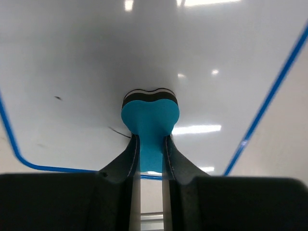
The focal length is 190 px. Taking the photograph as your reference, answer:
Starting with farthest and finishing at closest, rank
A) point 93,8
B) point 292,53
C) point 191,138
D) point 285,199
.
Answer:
1. point 191,138
2. point 292,53
3. point 93,8
4. point 285,199

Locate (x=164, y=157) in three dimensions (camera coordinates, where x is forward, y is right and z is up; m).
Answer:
(0.103, 0.005, -0.022)

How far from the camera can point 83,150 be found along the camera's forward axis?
179 millimetres

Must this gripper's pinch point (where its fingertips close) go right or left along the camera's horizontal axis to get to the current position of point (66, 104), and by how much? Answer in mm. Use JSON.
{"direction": "left", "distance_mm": 71}

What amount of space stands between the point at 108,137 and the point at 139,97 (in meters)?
0.06

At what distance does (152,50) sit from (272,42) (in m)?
0.09

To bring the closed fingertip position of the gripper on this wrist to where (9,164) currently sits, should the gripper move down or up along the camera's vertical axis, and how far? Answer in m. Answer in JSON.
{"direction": "down", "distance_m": 0.030}

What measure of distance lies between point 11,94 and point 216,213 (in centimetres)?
17.1

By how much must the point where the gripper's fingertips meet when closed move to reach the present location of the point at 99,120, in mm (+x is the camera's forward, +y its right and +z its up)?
(13, -47, 15)

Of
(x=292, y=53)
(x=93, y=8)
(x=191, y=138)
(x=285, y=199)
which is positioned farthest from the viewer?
(x=191, y=138)

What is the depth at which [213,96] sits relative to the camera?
0.16 meters

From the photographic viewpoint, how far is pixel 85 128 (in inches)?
6.53

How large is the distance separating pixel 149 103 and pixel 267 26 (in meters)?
0.10

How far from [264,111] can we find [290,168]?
0.309 ft

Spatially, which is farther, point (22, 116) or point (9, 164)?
point (9, 164)

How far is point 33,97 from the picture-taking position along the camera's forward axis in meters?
0.15

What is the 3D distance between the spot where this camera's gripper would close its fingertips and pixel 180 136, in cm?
3.7

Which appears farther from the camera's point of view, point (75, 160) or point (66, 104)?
point (75, 160)

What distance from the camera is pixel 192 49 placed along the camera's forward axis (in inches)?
5.37

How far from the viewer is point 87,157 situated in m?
0.18

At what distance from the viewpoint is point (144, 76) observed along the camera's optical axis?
0.474 ft

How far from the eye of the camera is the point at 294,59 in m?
0.14

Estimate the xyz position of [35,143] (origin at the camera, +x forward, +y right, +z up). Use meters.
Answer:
(0.172, -0.111, -0.025)

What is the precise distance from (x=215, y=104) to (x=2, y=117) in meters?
0.18

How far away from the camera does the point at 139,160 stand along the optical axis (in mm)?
94

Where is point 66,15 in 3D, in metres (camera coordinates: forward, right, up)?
(0.121, -0.058, 0.066)

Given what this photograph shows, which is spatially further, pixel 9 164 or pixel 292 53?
pixel 9 164
